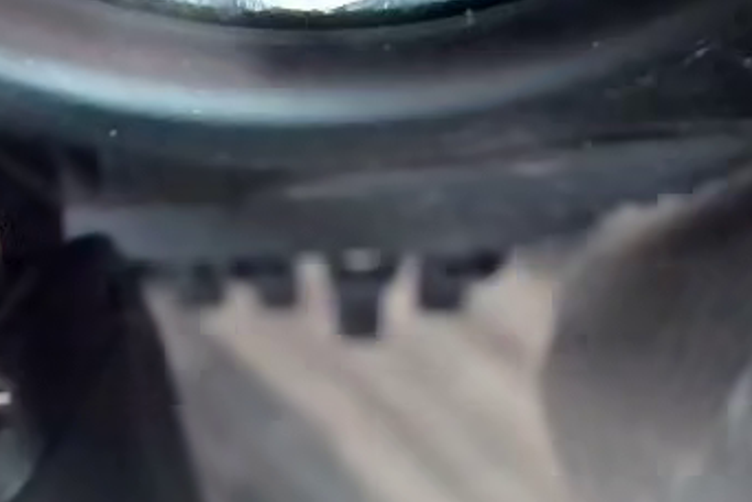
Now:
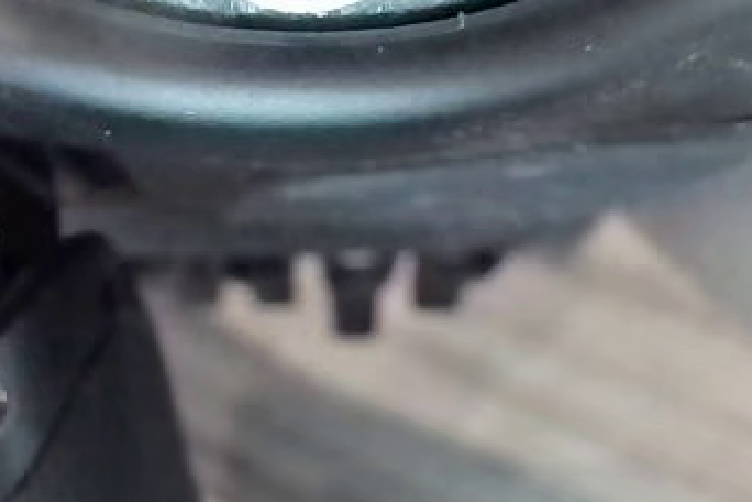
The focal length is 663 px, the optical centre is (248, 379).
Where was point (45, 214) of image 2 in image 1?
on the gripper
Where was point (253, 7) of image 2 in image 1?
moved
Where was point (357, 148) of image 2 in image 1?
on the gripper
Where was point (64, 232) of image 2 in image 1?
on the gripper
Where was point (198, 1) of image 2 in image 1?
moved
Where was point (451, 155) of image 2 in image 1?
on the gripper
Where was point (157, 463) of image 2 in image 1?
on the gripper
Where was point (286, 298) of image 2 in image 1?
on the gripper
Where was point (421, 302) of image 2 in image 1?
on the gripper
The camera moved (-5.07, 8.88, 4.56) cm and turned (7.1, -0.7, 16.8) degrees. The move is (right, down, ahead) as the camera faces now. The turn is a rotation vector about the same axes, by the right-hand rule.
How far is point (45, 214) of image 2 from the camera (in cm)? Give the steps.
Match in image 1: it moves with the camera, so can't triangulate
Estimated depth ≈ 5.9 cm
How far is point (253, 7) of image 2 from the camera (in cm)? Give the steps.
Match in image 1: it moved, so can't triangulate
Estimated depth ≈ 4.9 cm
